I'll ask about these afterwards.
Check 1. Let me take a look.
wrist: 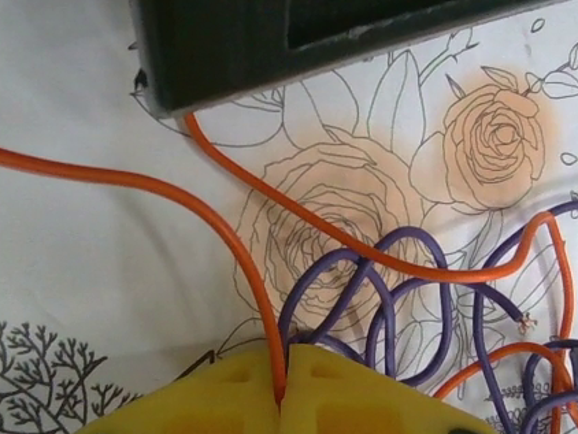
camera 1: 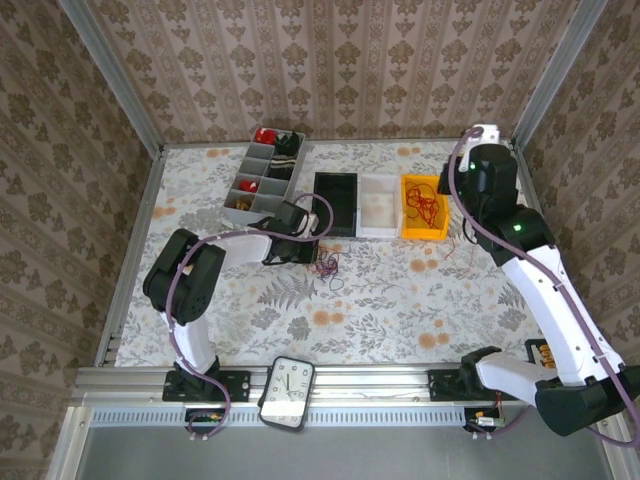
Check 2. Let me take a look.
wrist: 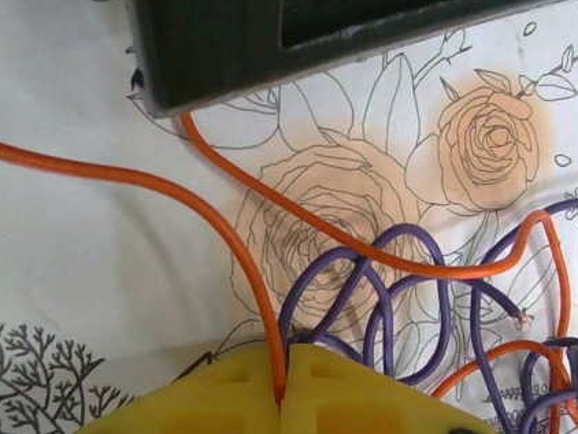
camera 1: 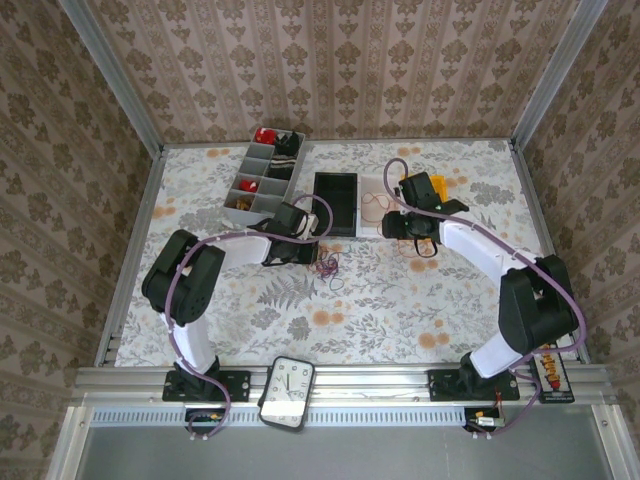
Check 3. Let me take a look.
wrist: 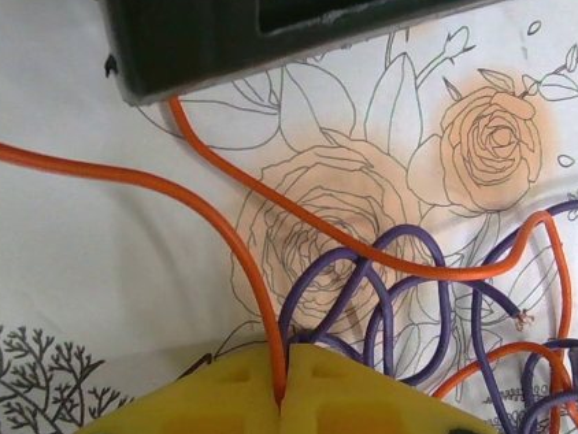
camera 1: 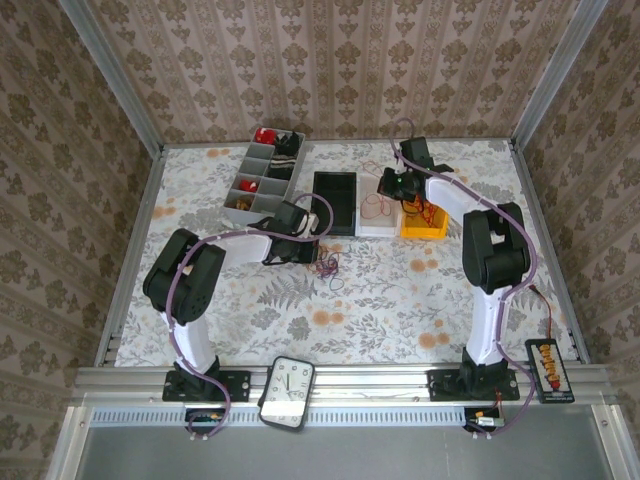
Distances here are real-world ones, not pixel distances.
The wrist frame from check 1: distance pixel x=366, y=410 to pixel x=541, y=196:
69 millimeters
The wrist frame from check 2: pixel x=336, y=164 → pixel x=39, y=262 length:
54 millimeters
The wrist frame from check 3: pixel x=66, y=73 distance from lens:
81 millimeters
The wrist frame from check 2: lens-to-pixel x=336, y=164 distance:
100 millimeters
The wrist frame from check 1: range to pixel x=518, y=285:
116 millimeters
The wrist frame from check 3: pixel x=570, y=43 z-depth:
117 millimeters
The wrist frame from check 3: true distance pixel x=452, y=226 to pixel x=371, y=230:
19 millimeters
